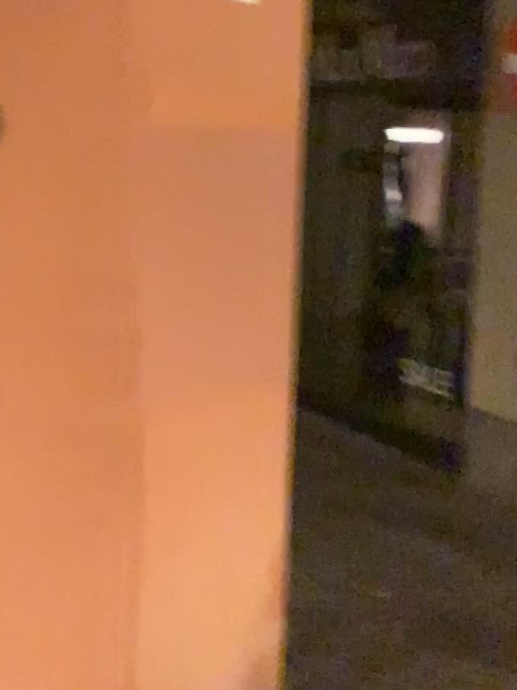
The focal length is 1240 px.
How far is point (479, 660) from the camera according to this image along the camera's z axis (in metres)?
4.56

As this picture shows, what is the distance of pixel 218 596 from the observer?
3.46 metres

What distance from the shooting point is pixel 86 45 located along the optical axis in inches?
116

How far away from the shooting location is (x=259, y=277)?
3490 millimetres

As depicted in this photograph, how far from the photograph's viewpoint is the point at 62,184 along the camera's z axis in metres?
3.03

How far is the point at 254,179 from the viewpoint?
3.34 meters

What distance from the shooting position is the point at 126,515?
121 inches

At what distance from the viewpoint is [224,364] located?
10.9 feet

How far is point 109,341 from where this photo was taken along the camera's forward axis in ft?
9.89
